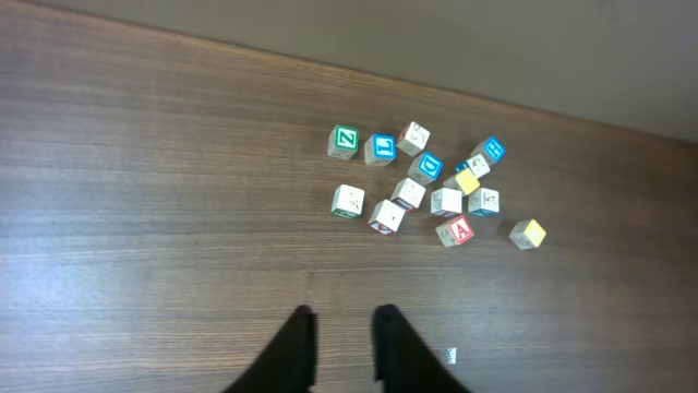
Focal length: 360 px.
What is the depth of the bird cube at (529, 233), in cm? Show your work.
Actual span ~ 4.3 cm
Edge pixels: (517, 246), (539, 224)
Span in pixels = sqrt((539 - 517)**2 + (246 - 224)**2) = 31 px
Distance from the camera = focal length * actual span / span in pixels = 360 * 4.3 / 31 = 49.9 cm
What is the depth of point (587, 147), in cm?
63.3
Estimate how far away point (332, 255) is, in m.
0.426
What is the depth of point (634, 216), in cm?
62.7
